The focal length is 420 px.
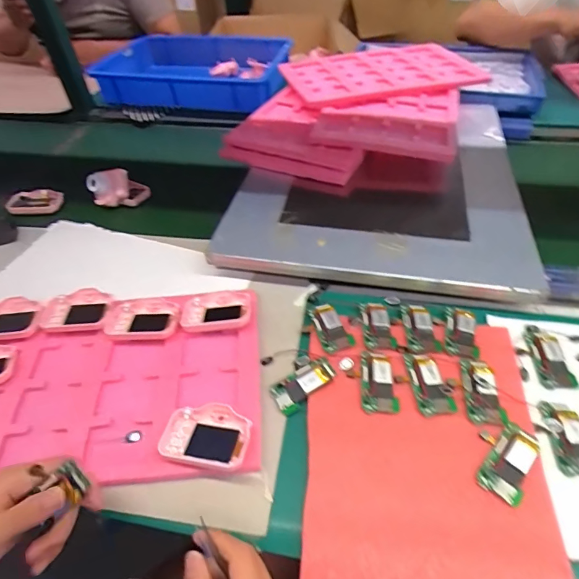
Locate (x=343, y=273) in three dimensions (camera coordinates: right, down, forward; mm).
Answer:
(66, -20, 516)

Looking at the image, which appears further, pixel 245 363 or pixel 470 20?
pixel 470 20

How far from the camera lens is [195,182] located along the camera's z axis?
851 millimetres

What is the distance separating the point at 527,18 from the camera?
0.935 m

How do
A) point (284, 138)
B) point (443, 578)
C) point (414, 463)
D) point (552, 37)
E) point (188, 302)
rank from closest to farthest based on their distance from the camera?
point (443, 578) < point (414, 463) < point (188, 302) < point (284, 138) < point (552, 37)

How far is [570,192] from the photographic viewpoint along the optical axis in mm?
708

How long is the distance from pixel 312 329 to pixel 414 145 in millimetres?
375

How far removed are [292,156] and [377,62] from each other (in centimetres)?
41.0

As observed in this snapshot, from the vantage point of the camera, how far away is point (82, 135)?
945 millimetres

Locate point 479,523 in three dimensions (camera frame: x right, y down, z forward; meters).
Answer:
(0.162, 0.199, 0.354)

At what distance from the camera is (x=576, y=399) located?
42.9 centimetres

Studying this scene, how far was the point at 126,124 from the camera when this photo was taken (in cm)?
93.3

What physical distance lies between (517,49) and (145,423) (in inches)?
46.88

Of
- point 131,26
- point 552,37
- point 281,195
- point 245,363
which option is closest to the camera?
point 245,363

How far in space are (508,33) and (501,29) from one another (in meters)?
0.021

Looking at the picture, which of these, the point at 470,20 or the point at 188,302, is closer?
the point at 188,302

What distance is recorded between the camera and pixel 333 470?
15.40 inches

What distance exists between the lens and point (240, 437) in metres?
0.403

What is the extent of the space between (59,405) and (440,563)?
0.399m

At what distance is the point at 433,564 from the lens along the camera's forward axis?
1.102 ft

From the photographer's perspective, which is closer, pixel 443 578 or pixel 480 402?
pixel 443 578

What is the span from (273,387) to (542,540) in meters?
0.271

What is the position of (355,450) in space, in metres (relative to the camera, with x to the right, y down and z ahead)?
(0.064, 0.155, 0.403)
